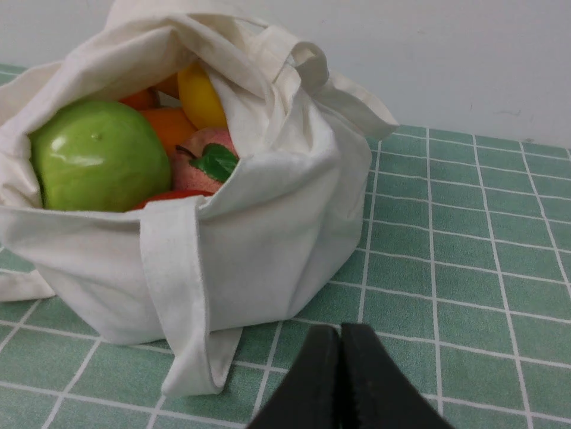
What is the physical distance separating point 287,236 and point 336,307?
0.233 feet

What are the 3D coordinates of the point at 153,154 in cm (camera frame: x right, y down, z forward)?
(-7.7, -3.5, 32.3)

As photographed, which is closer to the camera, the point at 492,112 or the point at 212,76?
the point at 212,76

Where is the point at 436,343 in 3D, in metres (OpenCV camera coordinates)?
(0.090, 0.077, 0.315)

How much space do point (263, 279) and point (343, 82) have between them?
195mm

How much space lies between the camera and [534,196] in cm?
45.7

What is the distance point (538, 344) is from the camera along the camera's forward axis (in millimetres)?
318

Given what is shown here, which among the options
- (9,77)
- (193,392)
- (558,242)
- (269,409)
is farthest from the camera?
(9,77)

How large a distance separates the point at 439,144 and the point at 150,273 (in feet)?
1.216

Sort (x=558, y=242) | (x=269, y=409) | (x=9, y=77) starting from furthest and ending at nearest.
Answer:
(x=9, y=77) → (x=558, y=242) → (x=269, y=409)

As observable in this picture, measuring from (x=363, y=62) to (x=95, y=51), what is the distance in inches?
10.97

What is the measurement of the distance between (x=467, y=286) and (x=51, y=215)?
0.841 feet

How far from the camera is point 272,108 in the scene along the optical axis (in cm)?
33.6

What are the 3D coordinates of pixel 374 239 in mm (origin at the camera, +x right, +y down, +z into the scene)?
(66, 19, 395)

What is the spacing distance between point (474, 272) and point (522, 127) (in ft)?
0.753

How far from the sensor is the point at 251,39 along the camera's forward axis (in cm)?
33.8

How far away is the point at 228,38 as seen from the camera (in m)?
0.340

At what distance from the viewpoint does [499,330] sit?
1.071ft

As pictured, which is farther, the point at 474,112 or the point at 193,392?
the point at 474,112

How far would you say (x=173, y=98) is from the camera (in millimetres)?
385

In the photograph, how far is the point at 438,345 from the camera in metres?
0.314

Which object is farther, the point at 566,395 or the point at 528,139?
the point at 528,139

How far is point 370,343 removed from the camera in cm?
10.3
